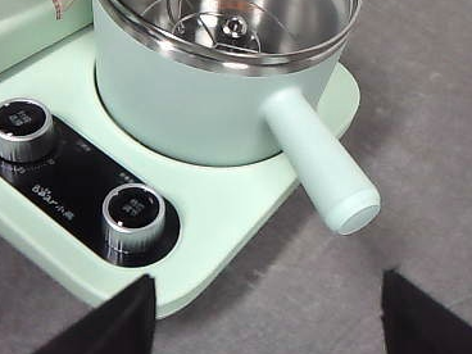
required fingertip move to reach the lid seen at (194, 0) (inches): 2.0 left, 1.1 up, 11.6 forward
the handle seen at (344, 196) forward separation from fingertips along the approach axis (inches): 6.0
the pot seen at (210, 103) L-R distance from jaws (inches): 1.3 left
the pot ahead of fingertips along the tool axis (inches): 7.9
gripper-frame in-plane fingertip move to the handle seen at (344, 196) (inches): 1.5 right, 2.0 down
